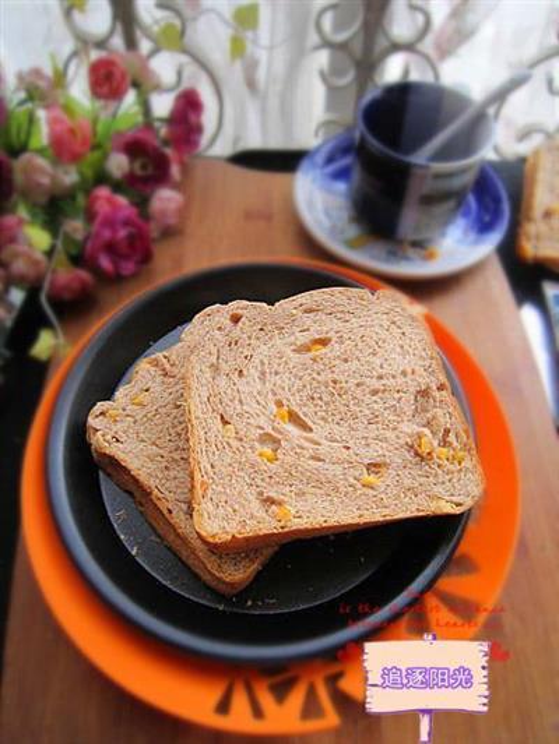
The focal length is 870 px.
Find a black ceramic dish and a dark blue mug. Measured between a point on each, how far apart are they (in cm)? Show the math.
Black ceramic dish: pixel (173, 582), depth ≈ 38.1 cm
Dark blue mug: pixel (410, 177), depth ≈ 54.7 cm
Gap across the image ≈ 24.9 cm
Depth gap = 54.7 − 38.1 = 16.6 cm
Straight-line distance = √(gap across the image² + depth gap²) = √(24.9² + 16.6²) = 29.9 cm
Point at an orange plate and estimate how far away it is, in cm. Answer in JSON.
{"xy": [299, 679], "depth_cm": 38.2}
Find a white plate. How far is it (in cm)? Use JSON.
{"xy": [389, 253], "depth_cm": 61.4}
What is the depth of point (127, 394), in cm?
35.3
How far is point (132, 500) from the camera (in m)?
0.372
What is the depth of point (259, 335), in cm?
35.3
